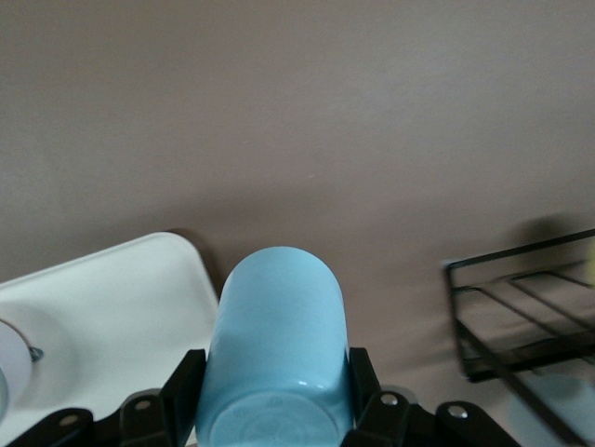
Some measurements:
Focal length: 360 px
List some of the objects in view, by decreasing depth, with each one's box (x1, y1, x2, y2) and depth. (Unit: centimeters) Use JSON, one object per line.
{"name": "black wire rack", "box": [443, 229, 595, 446], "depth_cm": 36.9}
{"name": "white tray", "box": [0, 233, 218, 445], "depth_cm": 35.6}

